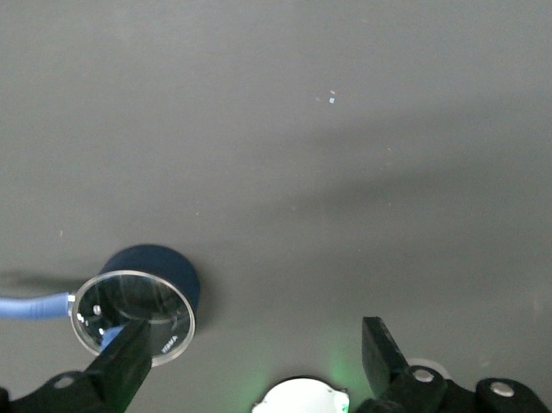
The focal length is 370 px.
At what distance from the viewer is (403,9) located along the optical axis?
0.451m

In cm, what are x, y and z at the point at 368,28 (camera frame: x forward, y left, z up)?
(45.8, -11.7, 22.7)

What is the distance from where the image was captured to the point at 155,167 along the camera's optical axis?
51.9cm

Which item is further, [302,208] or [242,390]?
[242,390]

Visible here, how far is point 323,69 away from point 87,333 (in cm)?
50.5

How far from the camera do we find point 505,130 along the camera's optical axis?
517mm

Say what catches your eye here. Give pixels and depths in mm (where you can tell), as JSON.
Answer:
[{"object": "blue handle", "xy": [20, 305], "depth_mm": 507}, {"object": "pot", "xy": [154, 265], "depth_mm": 530}, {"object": "clear glass lid", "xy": [132, 313]}]

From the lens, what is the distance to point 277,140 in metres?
0.511

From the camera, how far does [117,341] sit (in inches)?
5.18

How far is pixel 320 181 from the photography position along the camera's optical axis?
0.537 metres

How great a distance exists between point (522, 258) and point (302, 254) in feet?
1.223

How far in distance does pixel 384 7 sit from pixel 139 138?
36.3 centimetres

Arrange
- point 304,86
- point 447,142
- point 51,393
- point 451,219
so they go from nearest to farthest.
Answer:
point 51,393 → point 304,86 → point 447,142 → point 451,219

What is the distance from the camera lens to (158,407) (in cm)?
70.7

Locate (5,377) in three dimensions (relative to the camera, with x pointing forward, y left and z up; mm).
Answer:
(661, 488, -310)

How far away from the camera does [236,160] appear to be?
1.705ft

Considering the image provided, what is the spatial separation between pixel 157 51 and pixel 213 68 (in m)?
0.073

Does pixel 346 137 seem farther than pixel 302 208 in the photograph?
No
